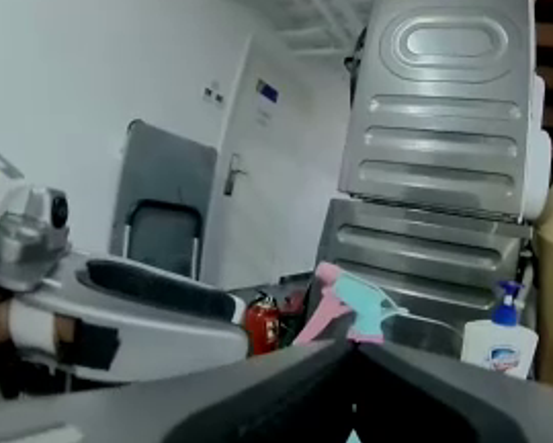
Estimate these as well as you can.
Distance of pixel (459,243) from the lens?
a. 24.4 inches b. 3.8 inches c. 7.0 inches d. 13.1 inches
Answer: a
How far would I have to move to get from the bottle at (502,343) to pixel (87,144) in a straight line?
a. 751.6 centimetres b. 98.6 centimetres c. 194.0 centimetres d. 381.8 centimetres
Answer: c
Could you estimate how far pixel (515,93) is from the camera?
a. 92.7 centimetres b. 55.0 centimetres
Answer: b
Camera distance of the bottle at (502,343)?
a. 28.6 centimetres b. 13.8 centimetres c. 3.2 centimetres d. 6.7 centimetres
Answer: a
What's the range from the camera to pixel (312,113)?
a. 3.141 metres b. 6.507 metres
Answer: a
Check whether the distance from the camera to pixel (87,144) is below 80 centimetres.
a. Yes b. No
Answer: b
